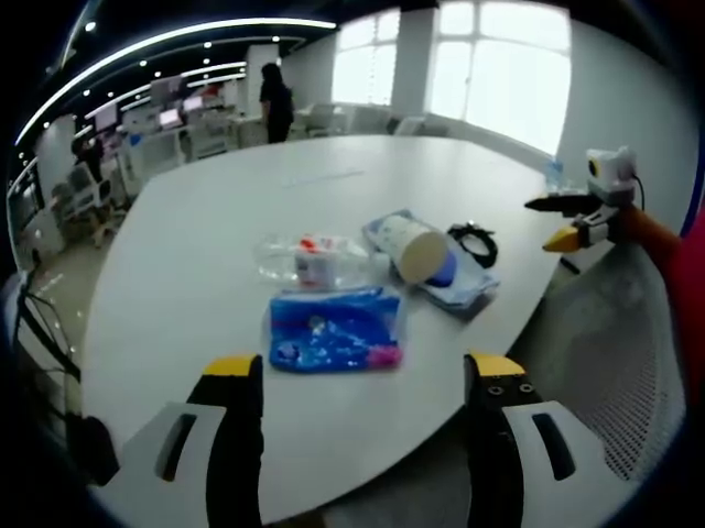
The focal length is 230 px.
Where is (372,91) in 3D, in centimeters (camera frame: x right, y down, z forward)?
(16.9, -264.7, 302.8)

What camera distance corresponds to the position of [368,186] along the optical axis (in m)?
0.582

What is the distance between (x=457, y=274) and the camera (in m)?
0.325

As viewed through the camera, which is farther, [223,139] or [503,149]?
[223,139]

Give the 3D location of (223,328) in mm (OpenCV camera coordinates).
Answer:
(-161, 81, 227)

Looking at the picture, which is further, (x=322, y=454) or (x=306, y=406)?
(x=306, y=406)

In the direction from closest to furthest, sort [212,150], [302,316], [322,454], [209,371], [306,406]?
[209,371]
[322,454]
[306,406]
[302,316]
[212,150]

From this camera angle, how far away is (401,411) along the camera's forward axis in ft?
0.583

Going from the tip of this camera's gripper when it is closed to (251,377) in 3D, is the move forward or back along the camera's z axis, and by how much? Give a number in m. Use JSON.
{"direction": "back", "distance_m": 0.043}

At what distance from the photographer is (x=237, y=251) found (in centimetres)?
33.7

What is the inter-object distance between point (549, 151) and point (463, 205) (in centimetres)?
205.5

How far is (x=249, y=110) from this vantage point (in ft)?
13.643

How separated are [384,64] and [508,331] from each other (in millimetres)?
3839

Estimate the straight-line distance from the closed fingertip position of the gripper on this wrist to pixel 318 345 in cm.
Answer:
10.1

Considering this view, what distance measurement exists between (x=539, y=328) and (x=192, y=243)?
1.923 ft

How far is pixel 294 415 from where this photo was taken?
16.7 cm

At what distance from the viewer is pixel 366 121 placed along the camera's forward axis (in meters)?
2.352

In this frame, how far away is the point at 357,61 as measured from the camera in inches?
116.08

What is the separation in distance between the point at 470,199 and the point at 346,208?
36.4cm

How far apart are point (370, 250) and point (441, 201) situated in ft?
0.955

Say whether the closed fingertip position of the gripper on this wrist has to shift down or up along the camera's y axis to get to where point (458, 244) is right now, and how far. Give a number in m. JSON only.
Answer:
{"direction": "up", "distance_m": 0.073}

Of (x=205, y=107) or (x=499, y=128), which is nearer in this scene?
(x=499, y=128)

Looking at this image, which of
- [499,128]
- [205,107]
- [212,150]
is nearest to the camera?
[499,128]

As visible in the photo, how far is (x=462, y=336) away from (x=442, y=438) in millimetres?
125

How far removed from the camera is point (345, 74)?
3299 millimetres

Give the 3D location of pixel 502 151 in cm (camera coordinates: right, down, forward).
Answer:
(148.5, -113.2, 195.3)

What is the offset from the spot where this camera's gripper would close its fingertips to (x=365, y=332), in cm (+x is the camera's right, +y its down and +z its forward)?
(0.5, 2.3, 9.7)
